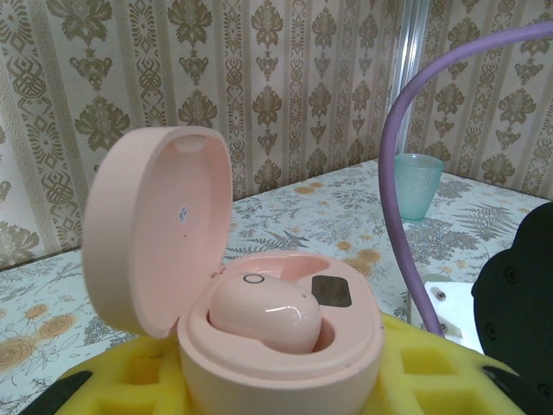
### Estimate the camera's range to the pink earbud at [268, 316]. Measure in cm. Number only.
5.7

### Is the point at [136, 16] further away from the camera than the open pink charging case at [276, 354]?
yes

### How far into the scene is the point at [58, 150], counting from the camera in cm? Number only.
42.5

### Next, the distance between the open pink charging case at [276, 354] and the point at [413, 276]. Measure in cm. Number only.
11.0

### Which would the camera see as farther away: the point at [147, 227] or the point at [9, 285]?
point at [9, 285]

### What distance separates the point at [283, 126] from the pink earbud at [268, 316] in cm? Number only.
63.0

